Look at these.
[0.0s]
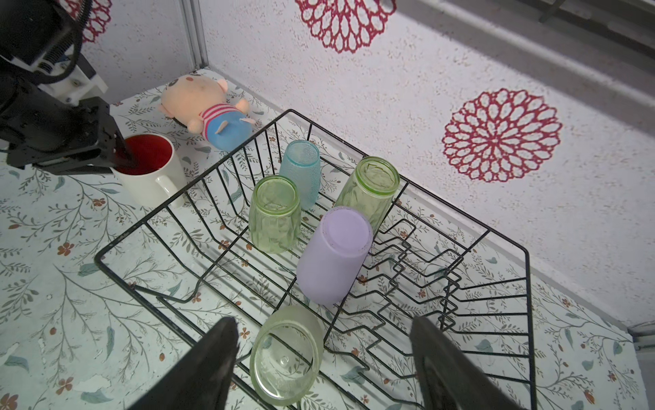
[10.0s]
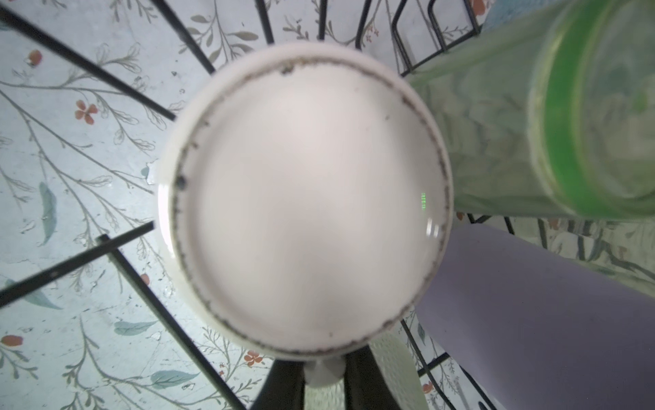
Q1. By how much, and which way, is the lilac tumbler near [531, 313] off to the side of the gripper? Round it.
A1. 3 inches right.

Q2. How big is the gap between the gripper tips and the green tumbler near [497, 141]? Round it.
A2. 3 inches.

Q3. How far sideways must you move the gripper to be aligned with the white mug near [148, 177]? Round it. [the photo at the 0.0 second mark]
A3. 10 inches left.

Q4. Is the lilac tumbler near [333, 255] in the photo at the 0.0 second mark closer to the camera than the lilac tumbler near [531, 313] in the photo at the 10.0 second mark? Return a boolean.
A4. False

